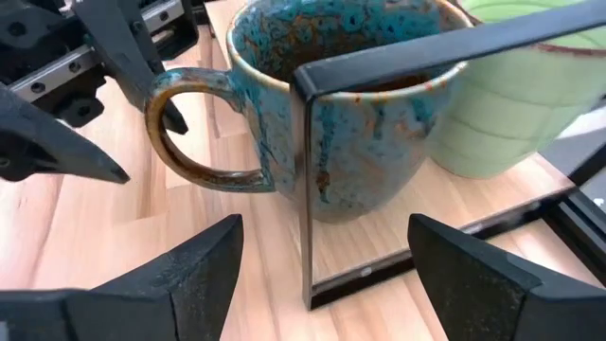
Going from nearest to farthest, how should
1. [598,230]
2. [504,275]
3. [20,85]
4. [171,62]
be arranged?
[504,275], [20,85], [598,230], [171,62]

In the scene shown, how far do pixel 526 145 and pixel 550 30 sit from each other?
0.114 m

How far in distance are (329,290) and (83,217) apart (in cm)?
21.2

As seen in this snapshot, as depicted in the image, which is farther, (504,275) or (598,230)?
(598,230)

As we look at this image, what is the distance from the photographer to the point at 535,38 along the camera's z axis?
81 mm

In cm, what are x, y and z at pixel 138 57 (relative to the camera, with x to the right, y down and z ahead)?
(-8.1, -5.7, 15.1)

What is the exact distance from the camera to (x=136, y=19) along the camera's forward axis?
16.4 cm

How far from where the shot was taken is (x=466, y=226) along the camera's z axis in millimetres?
196

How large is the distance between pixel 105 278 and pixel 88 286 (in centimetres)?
1.2

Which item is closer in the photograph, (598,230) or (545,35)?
(545,35)

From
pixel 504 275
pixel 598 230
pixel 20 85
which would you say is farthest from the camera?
pixel 598 230

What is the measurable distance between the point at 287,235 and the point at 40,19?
7.69 inches

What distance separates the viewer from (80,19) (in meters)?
0.147

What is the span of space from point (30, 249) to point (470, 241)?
303mm

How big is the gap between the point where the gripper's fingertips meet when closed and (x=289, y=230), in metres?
0.140

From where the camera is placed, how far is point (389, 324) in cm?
19.9

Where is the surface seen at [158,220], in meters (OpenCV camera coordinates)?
(-0.118, 0.040, 0.252)

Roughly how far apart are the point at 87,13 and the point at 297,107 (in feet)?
0.459

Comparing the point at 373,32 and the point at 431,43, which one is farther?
the point at 373,32

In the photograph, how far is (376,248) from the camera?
0.185 m

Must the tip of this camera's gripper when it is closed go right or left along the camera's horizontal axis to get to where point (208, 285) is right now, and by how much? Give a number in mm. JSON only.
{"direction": "left", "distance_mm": 33}

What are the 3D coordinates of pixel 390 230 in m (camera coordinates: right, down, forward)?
(0.056, 0.037, 0.193)

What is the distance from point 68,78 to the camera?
16.5cm

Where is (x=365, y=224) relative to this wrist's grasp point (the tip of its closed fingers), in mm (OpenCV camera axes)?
(30, 15, 87)

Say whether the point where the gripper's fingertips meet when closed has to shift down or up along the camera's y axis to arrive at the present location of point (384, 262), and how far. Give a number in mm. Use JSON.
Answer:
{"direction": "down", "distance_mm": 37}

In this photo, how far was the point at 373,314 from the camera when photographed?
8.02 inches

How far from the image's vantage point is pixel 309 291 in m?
0.178
